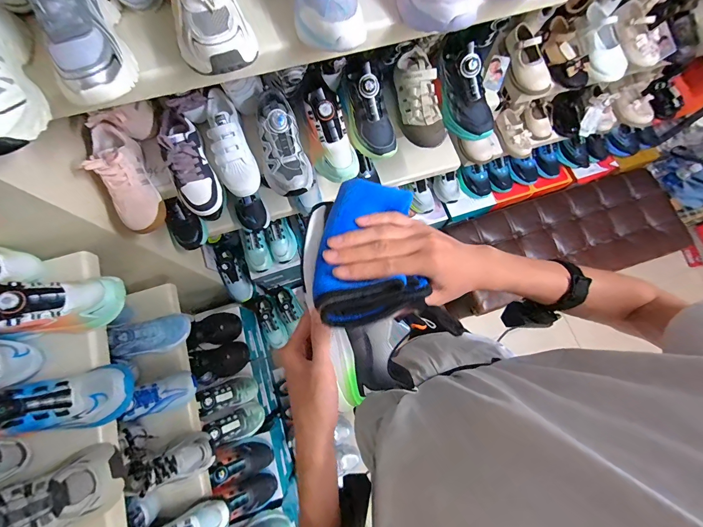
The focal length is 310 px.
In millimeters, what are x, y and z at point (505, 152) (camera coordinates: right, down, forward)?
(539, -390, 1077)

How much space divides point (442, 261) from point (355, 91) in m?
0.543

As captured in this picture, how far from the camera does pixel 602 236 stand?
1.286 metres

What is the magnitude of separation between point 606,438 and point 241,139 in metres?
0.734

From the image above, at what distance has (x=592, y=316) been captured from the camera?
401 mm

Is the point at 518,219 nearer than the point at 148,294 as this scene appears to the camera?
No

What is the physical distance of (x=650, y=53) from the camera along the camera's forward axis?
2.554 feet

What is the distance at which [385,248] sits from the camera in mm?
291

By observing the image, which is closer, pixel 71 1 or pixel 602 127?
pixel 71 1

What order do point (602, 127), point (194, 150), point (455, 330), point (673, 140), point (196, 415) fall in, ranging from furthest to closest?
point (673, 140)
point (602, 127)
point (196, 415)
point (194, 150)
point (455, 330)

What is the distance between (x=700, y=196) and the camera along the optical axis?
1224mm

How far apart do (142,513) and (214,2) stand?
3.363 ft

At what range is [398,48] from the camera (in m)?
0.652

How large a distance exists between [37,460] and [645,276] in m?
2.336

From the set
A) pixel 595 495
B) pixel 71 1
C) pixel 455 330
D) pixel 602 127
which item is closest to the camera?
pixel 595 495

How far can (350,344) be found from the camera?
34.3 centimetres

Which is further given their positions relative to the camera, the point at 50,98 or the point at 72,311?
the point at 72,311

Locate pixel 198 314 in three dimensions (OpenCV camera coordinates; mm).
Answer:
(-750, 252, 1496)

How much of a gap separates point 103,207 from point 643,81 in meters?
1.675

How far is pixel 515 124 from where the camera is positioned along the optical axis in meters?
1.070

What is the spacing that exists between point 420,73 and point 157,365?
100.2 cm

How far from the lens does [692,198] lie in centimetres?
125.9

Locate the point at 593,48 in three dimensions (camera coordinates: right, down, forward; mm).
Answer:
(621, -554, 792)
